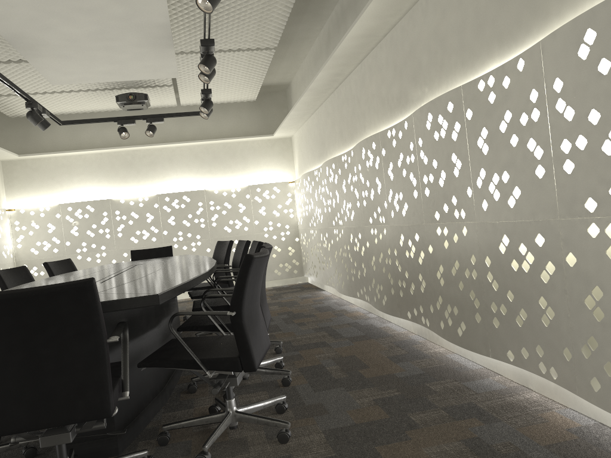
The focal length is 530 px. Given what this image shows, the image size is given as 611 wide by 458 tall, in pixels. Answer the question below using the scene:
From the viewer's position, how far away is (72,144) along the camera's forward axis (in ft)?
22.2

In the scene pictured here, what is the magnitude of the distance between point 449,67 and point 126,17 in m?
1.87

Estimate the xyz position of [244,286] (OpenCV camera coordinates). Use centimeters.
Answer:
(-23, 22, 199)

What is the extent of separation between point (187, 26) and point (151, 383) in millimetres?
2885

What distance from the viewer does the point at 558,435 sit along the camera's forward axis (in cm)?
187

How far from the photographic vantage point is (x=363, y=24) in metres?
3.26

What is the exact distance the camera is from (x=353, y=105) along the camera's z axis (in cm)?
440

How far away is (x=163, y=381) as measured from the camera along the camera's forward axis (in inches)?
108

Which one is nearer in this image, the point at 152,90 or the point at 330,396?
the point at 330,396

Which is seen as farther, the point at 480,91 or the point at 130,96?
the point at 130,96

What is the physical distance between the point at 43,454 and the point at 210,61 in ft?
7.88

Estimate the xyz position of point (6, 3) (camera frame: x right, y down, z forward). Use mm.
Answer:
(-1550, -1172, 2747)

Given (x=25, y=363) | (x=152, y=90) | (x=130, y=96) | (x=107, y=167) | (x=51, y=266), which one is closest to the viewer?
(x=25, y=363)

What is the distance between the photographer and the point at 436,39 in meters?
2.84

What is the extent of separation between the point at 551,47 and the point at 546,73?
89 millimetres

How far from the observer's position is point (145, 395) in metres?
2.47

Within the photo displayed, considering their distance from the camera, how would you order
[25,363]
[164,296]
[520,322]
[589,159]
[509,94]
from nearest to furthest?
[25,363] < [589,159] < [164,296] < [509,94] < [520,322]

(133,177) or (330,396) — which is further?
(133,177)

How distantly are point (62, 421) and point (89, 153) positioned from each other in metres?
5.74

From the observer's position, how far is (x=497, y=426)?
2.01 meters

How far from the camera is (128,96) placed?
548 cm

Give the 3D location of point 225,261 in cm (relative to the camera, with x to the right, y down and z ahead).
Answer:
(-72, 29, 473)

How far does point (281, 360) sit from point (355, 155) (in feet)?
6.20
